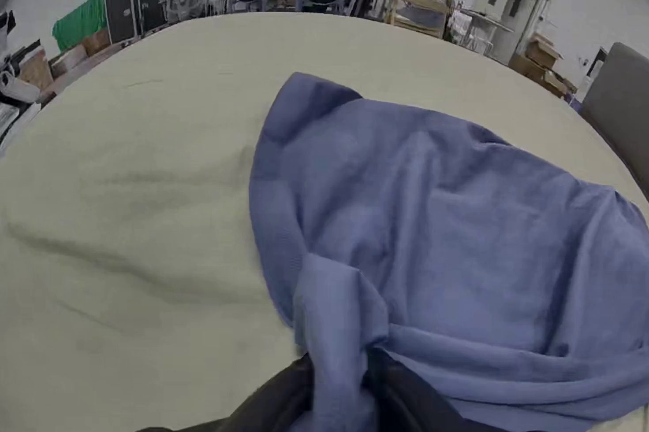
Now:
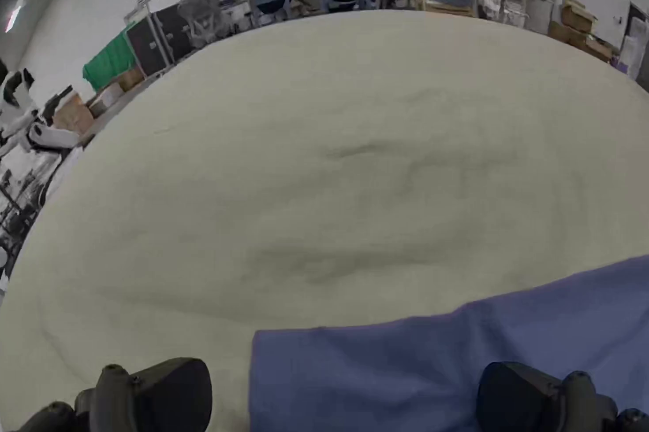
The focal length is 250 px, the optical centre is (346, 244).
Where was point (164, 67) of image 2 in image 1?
[132, 37]
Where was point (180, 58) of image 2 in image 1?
[148, 30]
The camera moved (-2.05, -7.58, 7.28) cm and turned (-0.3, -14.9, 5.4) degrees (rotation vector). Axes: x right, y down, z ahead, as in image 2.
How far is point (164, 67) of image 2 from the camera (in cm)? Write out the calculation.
Match in image 1: (132, 37)
Lens distortion: too large to triangulate
Estimated depth: about 287.1 cm
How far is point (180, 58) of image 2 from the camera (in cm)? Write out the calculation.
Match in image 1: (148, 30)
Lens distortion: too large to triangulate
Estimated depth: about 304.5 cm
